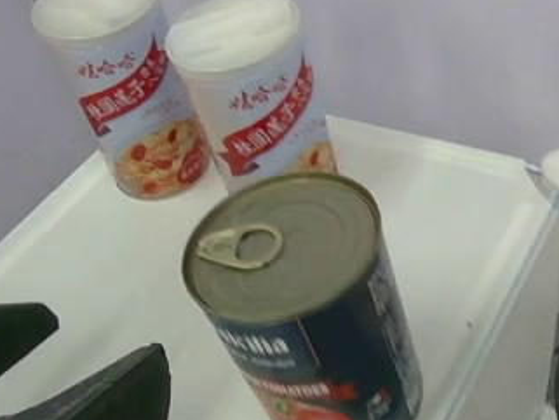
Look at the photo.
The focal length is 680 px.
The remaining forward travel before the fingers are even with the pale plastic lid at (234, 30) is 21.3 centimeters.
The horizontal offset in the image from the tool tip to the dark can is 2.6 centimeters left.
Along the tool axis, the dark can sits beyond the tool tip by 7.5 centimeters.
